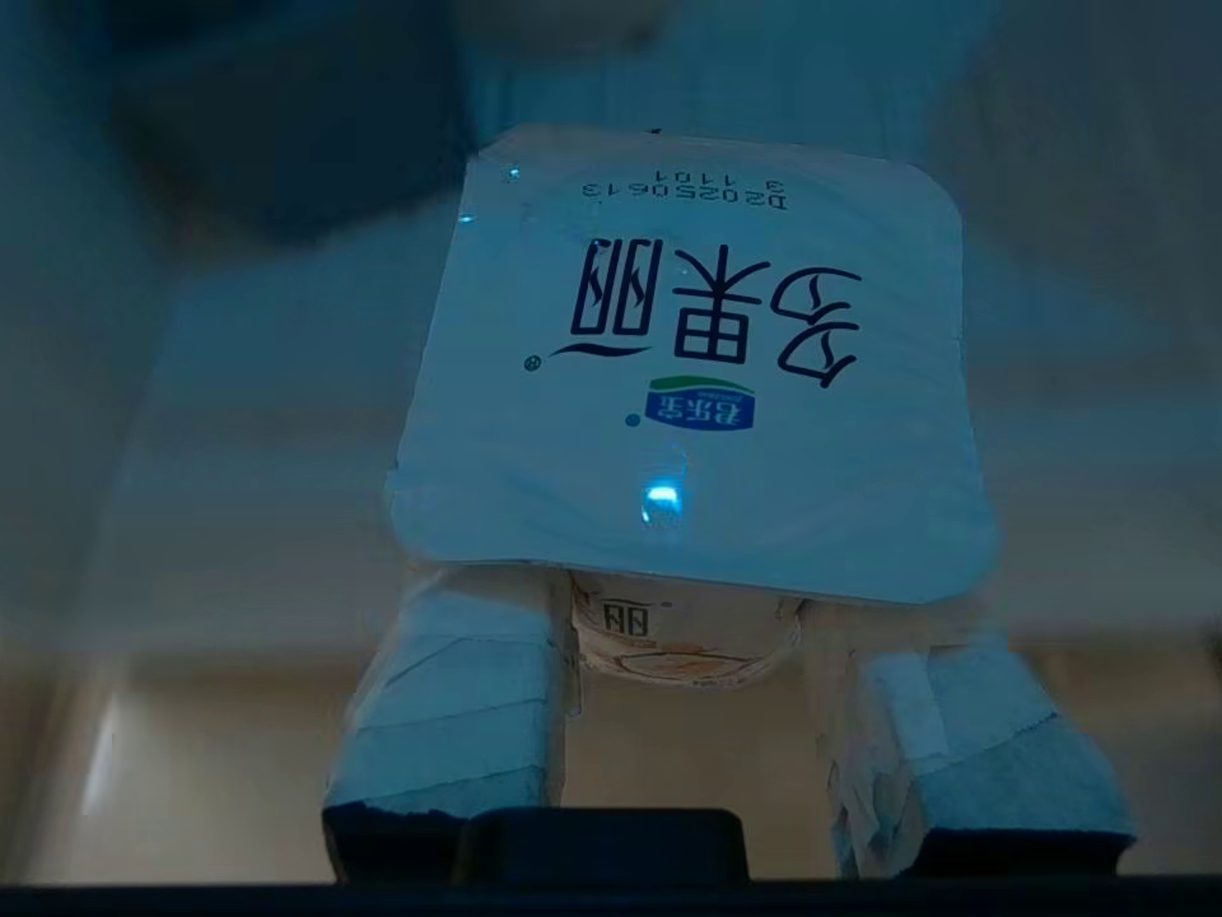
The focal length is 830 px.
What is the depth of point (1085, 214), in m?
0.229
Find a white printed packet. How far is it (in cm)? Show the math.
Location: (688, 412)
Opposite edges: (429, 336), (964, 388)
Apparent span = sqrt((964 - 429)^2 + (388 - 336)^2) = 538 px
True span: about 6.3 cm
Depth = focal length * true span / apparent span = 830 * 6.3 / 538 = 9.7 cm
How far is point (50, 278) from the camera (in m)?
0.211
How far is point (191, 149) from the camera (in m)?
0.214
